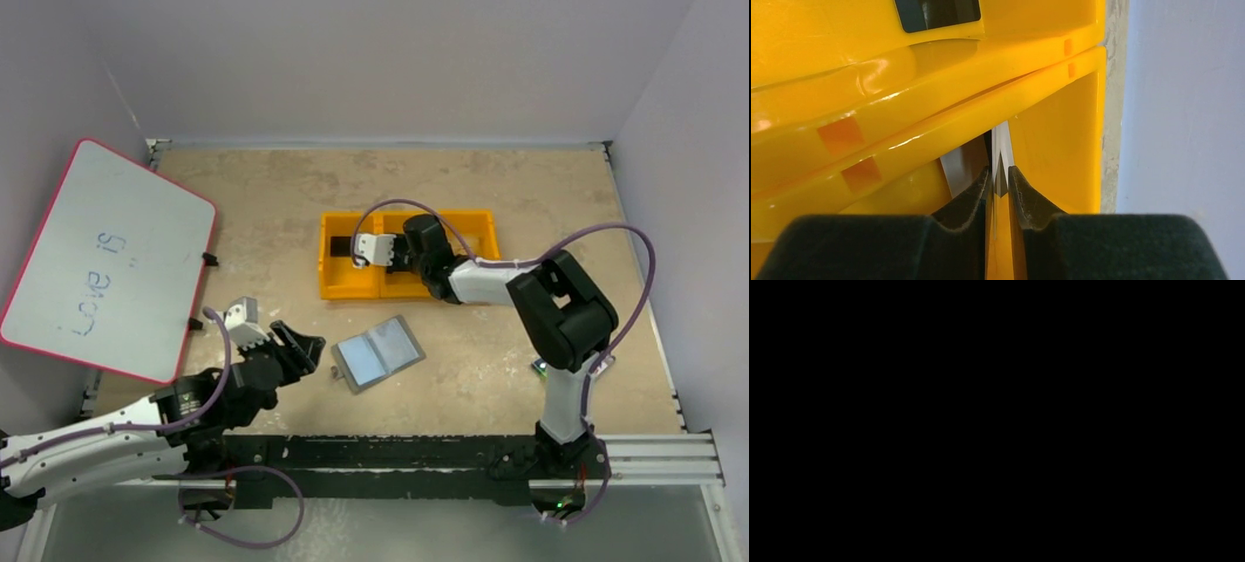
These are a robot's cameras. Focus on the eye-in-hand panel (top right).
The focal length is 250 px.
Q1. Is the target, the yellow plastic bin tray @ 1054,146, left or right of where the fingers are?
A1. right

Q2. What's the z-distance of the yellow plastic bin tray @ 1054,146 from the camera? Round it.
A2. 16 centimetres

